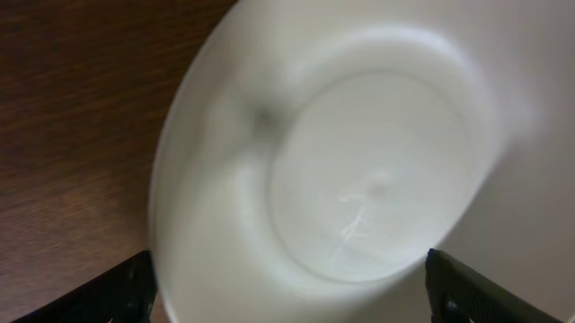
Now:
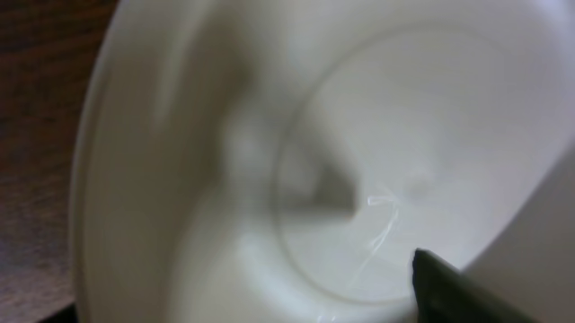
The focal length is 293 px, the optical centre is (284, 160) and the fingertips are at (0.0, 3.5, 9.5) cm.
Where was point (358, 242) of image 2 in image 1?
[332, 231]
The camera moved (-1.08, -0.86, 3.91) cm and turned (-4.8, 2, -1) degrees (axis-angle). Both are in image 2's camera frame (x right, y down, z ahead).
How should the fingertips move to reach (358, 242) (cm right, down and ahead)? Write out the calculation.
In image 1: (332, 231)
Lens distortion: small
With the camera's turn undone = (332, 231) rotated by (4.8, -2, 1) degrees = (320, 206)
Shift in x = 320 − 358 = -38 px
Pixels from centre = 320 − 284 = 36 px
Depth = (focal length × move right − pixels from centre × move ahead) / shift = (293 × (-1.08) − 36 × 3.91) / (-38) = (-316.44 − 140.76) / (-38) = -457.2 / (-38) = 12.0 cm
Right of the camera = (x − centre x) × depth / focal length = (358 − 284) × 12.0 / 293 = 3.0 cm
Down from the camera = (y − centre y) × depth / focal length = (242 − 160) × 12.0 / 293 = 3.4 cm
From the fingertips = (right, down, depth) − fingertips = (3.0, 3.4, 12.0) − (0.0, 3.5, 9.5) = (3.0, -0.1, 2.5) cm
Between the fingers? no
